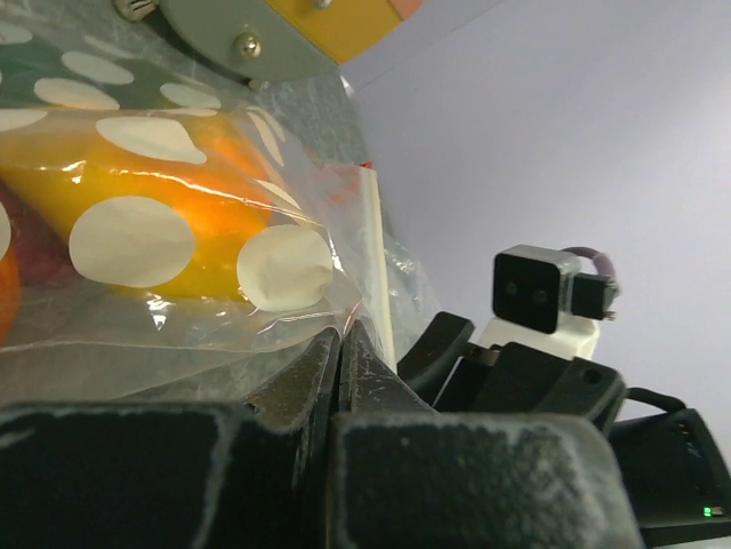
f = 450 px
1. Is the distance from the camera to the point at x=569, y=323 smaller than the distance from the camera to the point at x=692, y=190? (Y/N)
Y
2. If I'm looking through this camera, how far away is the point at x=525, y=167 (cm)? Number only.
69
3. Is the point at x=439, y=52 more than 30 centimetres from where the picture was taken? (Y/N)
Y
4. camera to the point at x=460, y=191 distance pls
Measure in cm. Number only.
73
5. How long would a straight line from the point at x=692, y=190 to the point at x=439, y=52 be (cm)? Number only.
45
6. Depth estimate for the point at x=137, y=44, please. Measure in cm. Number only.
36
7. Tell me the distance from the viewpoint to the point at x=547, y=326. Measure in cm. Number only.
23
